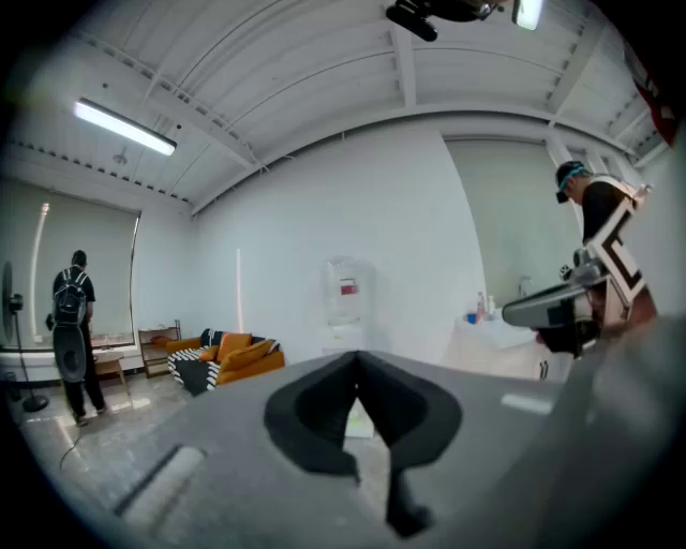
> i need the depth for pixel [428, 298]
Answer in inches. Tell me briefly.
The distance between the lens and pixel [428, 298] is 45.7 inches.
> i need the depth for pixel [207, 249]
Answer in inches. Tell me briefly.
The distance between the lens and pixel [207, 249] is 83.1 inches.
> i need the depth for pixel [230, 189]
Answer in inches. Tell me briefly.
The distance between the lens and pixel [230, 189] is 81.8 inches.
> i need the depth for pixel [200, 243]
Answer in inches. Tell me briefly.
The distance between the lens and pixel [200, 243] is 87.0 inches.
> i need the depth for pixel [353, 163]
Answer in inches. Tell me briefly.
The distance between the lens and pixel [353, 163] is 57.4 inches.
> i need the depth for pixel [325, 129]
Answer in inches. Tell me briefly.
The distance between the lens and pixel [325, 129] is 55.1 inches.
